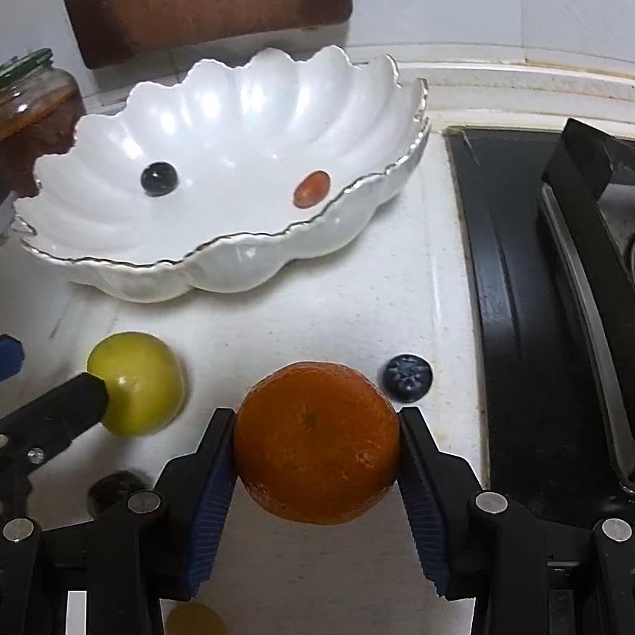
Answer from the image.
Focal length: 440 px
Suppose the green fruit located at column 141, row 371 gets bumped rightward in the photo. Does that move it toward the centre? Return JSON.

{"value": "yes"}

If the green fruit located at column 141, row 371 were moved slightly leftward in the frame, would it get farther from the dark cherry located at column 407, row 377 in the image? Return JSON.

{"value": "yes"}

